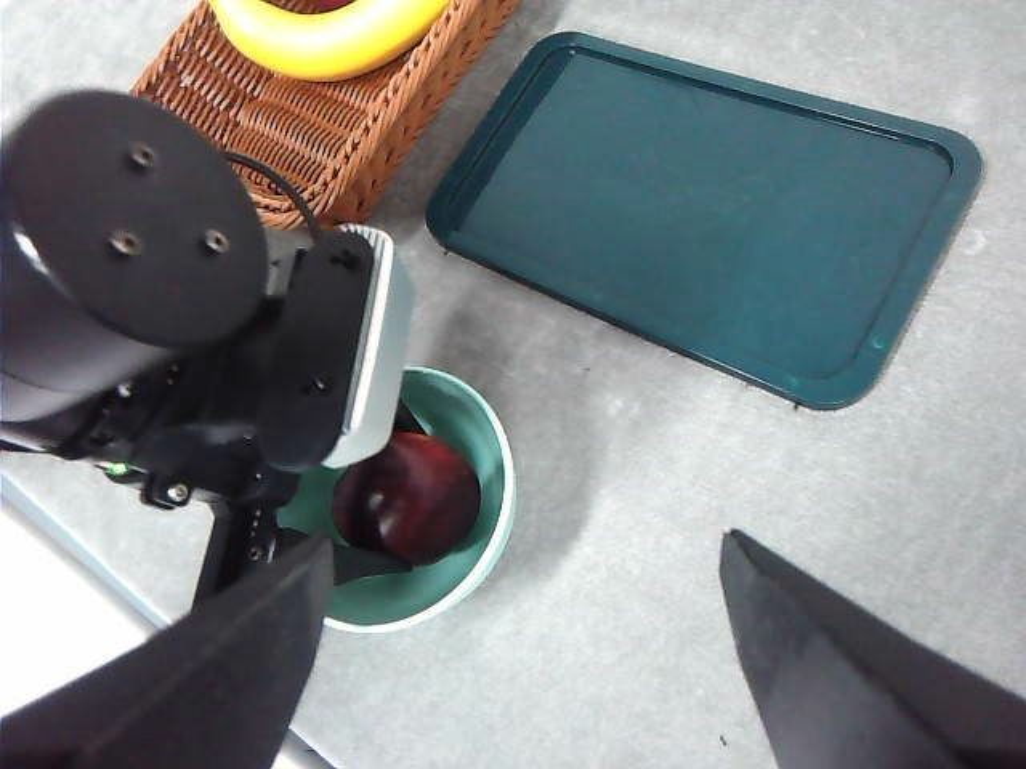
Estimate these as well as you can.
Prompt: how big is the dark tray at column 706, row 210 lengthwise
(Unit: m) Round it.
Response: 0.27 meters

